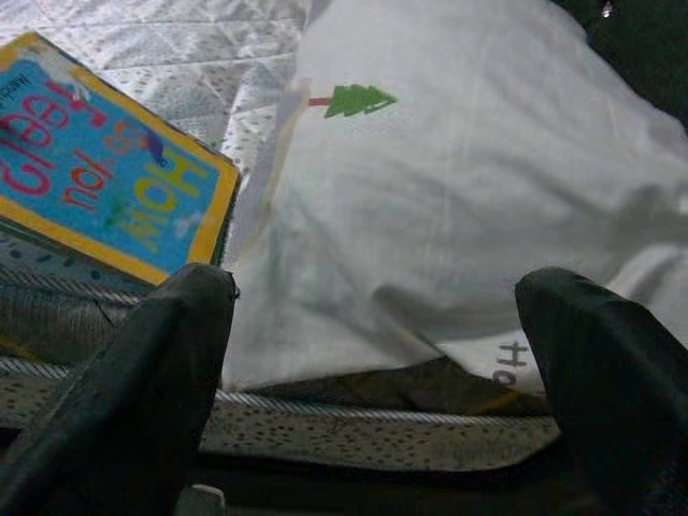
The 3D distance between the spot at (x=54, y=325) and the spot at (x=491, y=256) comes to 11.7 inches.
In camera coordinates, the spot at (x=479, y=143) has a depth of 10.6 inches.
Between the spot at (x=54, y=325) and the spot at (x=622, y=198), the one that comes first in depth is the spot at (x=622, y=198).
